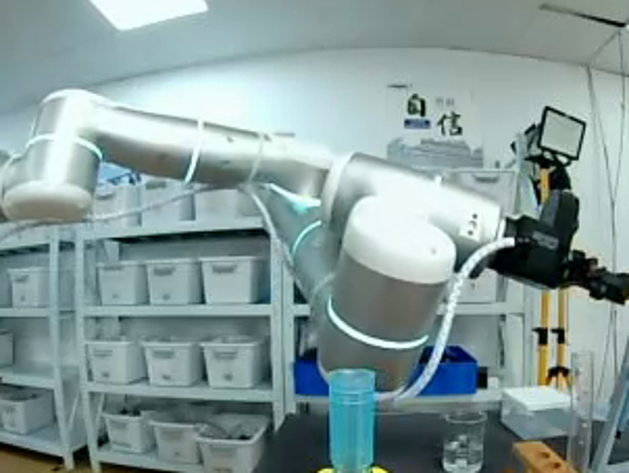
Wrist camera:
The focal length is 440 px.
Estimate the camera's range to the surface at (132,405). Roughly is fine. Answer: 8 feet or so.
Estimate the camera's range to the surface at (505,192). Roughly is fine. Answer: It's about 7 feet away.
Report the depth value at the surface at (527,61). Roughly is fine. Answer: It's roughly 9 feet from the lens.
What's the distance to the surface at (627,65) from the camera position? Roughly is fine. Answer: Its depth is about 8 feet.
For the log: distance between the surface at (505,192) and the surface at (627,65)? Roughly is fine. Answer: Roughly 6 feet in a straight line.
